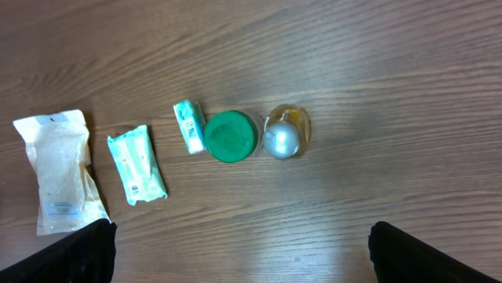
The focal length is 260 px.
- What's the approach distance from the fingertips to the silver cap?
- 0.126 m
- How far apart are the jaw tips and the green-lidded jar?
- 0.225 m
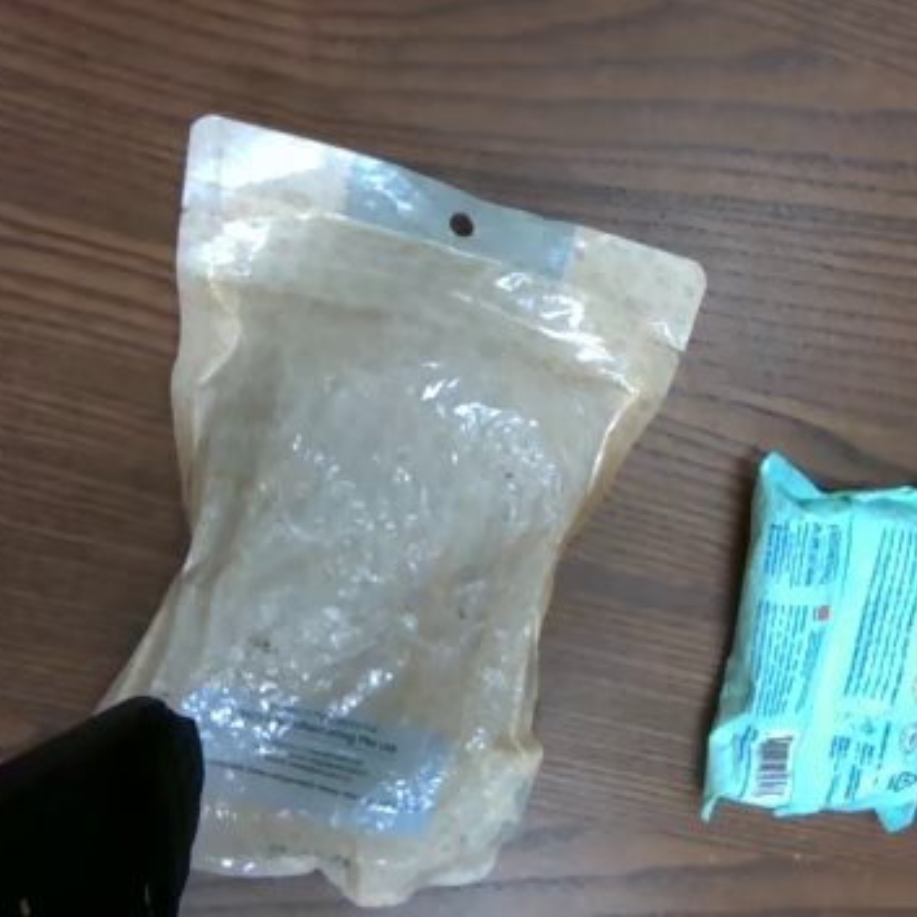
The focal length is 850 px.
- What's the approach distance from the fingertips to the teal wipes pack at column 858, row 552?
- 0.162 m
